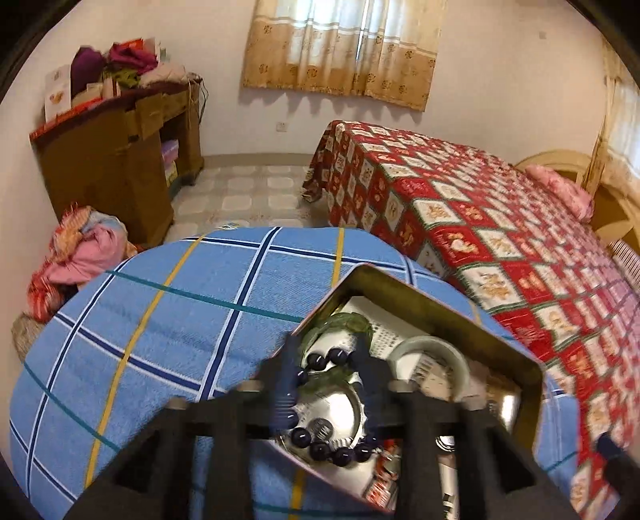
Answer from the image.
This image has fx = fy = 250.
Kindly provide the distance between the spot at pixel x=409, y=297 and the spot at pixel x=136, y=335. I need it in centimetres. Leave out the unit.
23.5
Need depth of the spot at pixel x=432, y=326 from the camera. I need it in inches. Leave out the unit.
7.7
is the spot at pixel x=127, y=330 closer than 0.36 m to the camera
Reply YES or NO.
YES
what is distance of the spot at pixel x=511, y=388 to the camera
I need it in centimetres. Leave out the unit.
16.0
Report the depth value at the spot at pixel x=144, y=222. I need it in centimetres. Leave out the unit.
85.2
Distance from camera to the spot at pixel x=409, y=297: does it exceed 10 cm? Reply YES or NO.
YES
